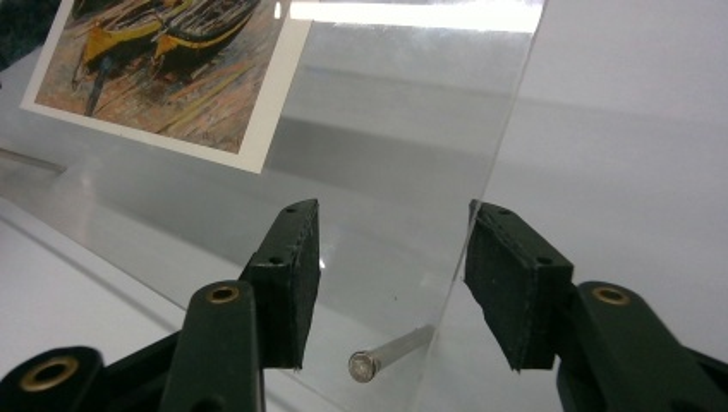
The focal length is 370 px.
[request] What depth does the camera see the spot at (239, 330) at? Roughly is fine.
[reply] ~6cm
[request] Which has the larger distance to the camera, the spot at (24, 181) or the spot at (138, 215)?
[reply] the spot at (24, 181)
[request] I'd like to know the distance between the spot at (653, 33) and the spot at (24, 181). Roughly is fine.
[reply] ~47cm
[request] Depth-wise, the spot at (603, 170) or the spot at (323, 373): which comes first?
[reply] the spot at (323, 373)
